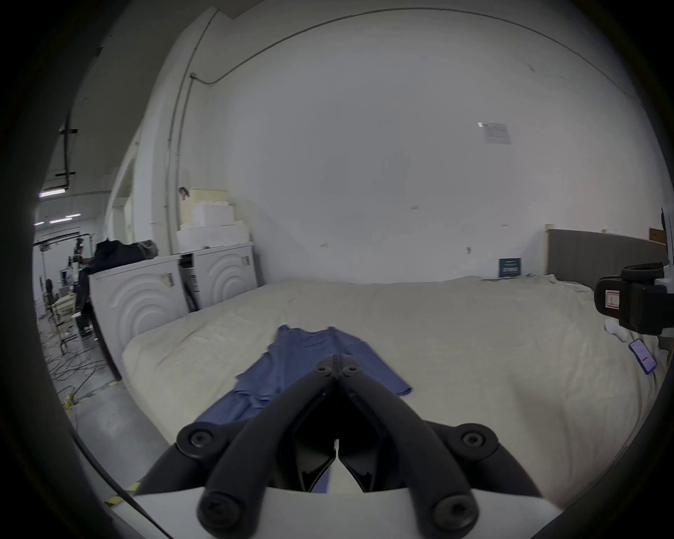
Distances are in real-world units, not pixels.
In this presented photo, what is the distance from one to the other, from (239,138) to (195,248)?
3.988ft

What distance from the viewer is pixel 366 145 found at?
1165 mm

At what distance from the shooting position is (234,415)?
291mm

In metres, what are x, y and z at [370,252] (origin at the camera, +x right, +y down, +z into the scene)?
(0.216, -0.115, 1.302)

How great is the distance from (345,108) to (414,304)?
1395mm

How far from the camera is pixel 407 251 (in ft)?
3.98

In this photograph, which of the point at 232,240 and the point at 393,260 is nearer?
the point at 393,260

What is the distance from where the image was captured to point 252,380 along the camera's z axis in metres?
0.39

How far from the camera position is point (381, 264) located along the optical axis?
1.29 m

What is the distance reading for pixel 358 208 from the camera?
1.27 meters

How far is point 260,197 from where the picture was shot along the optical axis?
1530 mm

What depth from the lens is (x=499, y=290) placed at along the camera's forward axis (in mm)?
765

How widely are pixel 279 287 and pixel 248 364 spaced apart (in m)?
0.87

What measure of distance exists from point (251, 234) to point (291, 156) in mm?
750

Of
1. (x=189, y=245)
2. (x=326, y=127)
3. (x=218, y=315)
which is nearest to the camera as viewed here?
(x=218, y=315)

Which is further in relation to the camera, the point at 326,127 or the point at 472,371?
the point at 326,127

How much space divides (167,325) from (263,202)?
1188 millimetres

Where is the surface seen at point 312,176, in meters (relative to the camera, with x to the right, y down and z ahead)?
(-0.186, -0.683, 1.340)

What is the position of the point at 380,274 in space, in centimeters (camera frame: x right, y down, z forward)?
(28.5, 3.2, 130.2)

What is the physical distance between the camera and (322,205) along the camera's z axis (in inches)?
53.51

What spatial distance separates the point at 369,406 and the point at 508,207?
144.6 centimetres

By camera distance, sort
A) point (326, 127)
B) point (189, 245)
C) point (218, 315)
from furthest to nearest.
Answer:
point (326, 127) → point (189, 245) → point (218, 315)

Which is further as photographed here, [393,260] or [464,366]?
[393,260]
